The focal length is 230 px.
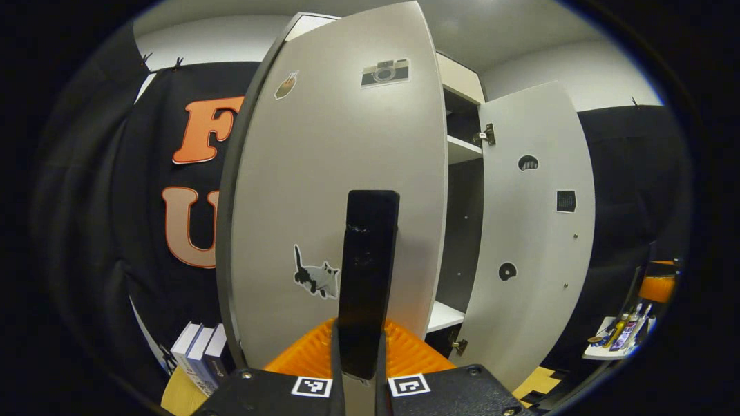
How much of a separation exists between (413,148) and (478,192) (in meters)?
0.39

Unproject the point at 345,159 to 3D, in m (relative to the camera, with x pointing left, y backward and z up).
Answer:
(0.019, -0.168, 0.043)

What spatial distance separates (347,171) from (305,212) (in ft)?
0.16

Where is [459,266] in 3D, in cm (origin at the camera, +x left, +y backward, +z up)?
(-22.3, -49.4, -16.1)

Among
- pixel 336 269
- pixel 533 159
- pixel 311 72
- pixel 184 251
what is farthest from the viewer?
pixel 184 251

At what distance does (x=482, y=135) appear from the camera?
0.45m

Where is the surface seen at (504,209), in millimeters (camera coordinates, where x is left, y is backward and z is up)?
(-276, -394, -3)

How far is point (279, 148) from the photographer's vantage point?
0.18m

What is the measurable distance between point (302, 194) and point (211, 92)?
89.5 centimetres

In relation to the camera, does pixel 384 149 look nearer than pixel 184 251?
Yes

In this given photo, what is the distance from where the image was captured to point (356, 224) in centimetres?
12.3

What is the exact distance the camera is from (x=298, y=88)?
7.45 inches

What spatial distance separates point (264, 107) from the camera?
0.20 meters

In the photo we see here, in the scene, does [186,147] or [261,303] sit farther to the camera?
[186,147]

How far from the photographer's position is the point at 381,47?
0.17 meters

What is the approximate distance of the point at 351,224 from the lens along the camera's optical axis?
123 millimetres

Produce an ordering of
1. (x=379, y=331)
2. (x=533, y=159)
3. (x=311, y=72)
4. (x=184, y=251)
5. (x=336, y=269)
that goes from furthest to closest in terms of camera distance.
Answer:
1. (x=184, y=251)
2. (x=533, y=159)
3. (x=311, y=72)
4. (x=336, y=269)
5. (x=379, y=331)

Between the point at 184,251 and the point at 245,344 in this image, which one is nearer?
the point at 245,344

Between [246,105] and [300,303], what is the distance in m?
0.24

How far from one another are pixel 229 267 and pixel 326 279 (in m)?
0.11

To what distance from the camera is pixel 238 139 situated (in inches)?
7.57

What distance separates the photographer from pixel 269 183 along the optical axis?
18.1 centimetres

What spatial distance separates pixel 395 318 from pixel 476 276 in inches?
14.77
